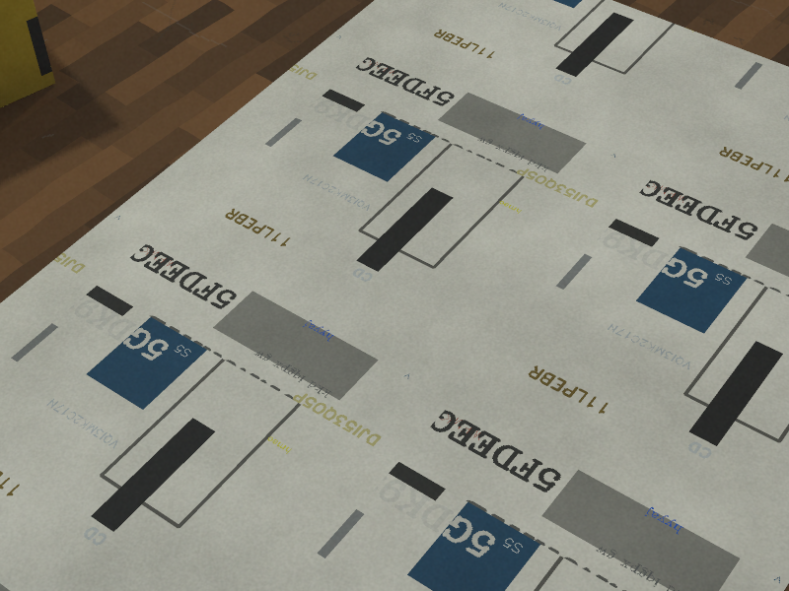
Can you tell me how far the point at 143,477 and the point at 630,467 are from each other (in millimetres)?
117

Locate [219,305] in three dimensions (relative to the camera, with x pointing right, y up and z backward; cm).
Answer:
(-4.7, -0.3, -37.2)

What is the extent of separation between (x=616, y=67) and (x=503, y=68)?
0.116ft

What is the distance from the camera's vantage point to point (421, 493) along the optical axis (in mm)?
329

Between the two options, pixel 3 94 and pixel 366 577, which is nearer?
pixel 366 577

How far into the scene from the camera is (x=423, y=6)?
18.17 inches

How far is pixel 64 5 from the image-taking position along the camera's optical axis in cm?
46.9

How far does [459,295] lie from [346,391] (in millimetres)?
44

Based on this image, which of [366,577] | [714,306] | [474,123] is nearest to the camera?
[366,577]

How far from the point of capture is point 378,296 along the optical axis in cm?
37.3

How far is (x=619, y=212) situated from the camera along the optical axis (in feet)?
1.28

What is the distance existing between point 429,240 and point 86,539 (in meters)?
0.13

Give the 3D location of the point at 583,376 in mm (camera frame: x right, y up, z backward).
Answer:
(48, -21, -351)

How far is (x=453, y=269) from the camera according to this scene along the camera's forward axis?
379 mm

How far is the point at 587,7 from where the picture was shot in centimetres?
45.8

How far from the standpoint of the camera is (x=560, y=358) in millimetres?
356

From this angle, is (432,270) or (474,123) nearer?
(432,270)

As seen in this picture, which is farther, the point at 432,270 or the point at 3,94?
the point at 3,94

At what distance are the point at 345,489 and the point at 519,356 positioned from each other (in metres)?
0.06

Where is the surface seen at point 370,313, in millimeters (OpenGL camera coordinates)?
(-6, -5, -369)

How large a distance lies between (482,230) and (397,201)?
1.06 inches

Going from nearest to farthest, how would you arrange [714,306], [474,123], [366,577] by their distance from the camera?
[366,577] < [714,306] < [474,123]

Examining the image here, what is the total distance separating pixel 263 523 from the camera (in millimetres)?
325
